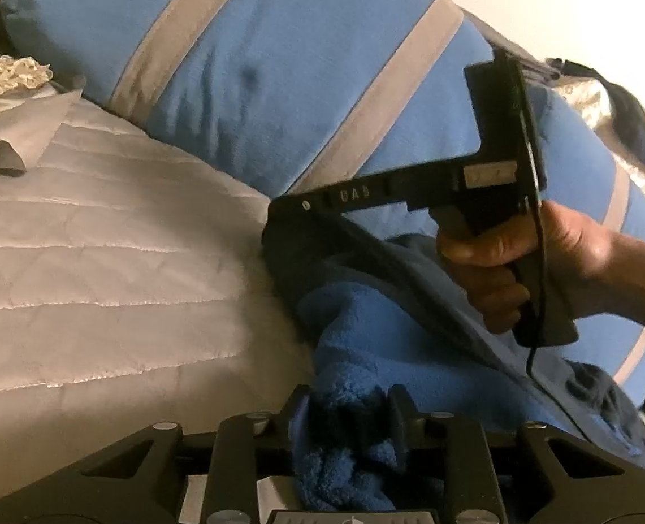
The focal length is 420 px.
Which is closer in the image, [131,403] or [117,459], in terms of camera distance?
[117,459]

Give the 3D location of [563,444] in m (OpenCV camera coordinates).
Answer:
(0.051, 0.038, 0.072)

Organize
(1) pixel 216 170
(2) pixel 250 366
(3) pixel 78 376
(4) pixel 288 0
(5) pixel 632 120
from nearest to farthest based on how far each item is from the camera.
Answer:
(3) pixel 78 376 < (2) pixel 250 366 < (4) pixel 288 0 < (1) pixel 216 170 < (5) pixel 632 120

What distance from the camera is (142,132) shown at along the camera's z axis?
348mm

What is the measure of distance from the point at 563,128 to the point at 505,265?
371 mm

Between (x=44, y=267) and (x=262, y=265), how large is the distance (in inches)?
6.08

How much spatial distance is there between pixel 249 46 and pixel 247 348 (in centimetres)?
26.1

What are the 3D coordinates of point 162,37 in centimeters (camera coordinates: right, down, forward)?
(-13.8, -19.3, 29.9)

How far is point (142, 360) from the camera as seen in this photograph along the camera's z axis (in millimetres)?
159

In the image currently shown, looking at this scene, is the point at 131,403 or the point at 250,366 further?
the point at 250,366

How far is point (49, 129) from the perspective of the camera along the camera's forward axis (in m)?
0.212

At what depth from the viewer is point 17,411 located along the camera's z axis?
0.342 feet

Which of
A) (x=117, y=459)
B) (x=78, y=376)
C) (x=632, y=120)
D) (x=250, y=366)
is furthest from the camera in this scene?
(x=632, y=120)

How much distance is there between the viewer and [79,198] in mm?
219

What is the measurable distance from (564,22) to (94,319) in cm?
94.8

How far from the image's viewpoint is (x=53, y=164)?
0.228m

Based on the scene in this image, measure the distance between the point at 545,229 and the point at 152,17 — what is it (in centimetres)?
33.7

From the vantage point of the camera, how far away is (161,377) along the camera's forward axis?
158 millimetres

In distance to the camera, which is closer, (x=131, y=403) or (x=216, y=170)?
(x=131, y=403)

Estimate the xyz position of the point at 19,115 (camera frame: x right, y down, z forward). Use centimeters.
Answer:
(-19.9, -10.0, 20.6)

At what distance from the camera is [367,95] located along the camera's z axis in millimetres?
371

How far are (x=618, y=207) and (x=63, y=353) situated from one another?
2.167 ft

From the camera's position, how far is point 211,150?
367 mm
